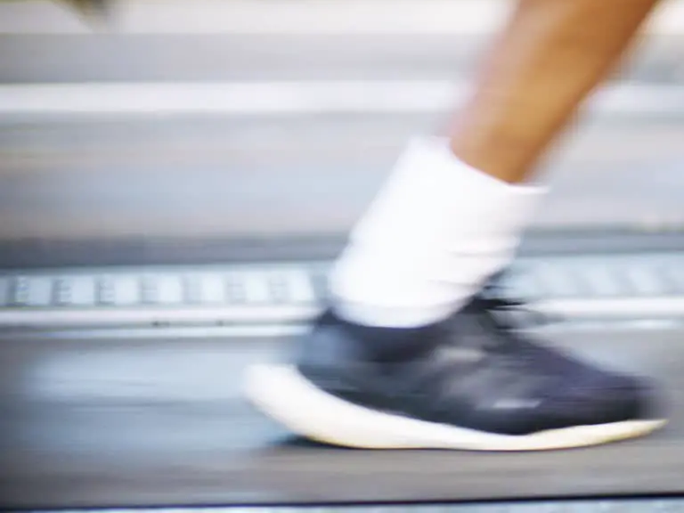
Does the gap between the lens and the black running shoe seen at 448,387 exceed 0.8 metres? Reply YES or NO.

YES

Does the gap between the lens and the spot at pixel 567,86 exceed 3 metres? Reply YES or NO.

NO

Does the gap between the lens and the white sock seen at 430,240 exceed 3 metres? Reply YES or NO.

NO

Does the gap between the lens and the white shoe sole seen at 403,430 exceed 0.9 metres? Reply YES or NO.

YES

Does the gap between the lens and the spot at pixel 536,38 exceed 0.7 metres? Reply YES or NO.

YES

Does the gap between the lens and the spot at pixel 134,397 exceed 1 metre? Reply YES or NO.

YES

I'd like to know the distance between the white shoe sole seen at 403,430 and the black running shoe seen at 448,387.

The 3D distance between the white shoe sole seen at 403,430 and the black running shoe seen at 448,387 comes to 0.05 metres.

